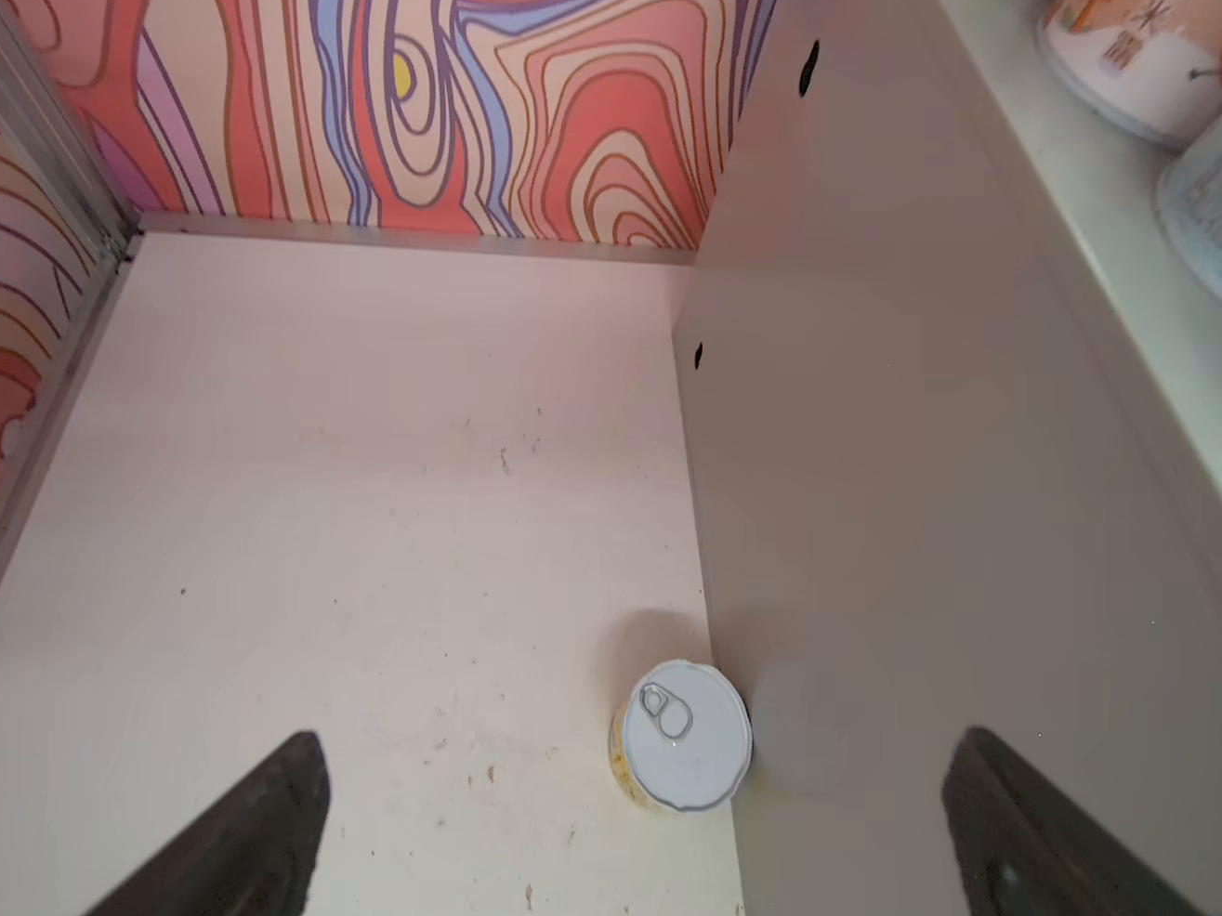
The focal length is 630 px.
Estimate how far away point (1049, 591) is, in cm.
15.8
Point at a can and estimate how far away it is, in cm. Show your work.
Location: (679, 734)
Edges: (610, 727), (751, 746)
Size in the image = √((751 - 610)² + (746 - 727)²) = 142 px
Actual size ≈ 8.0 cm
Depth = focal length × actual size / size in the image = 630 × 8.0 / 142 = 35.5 cm
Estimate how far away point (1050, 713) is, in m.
0.157
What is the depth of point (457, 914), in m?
0.345
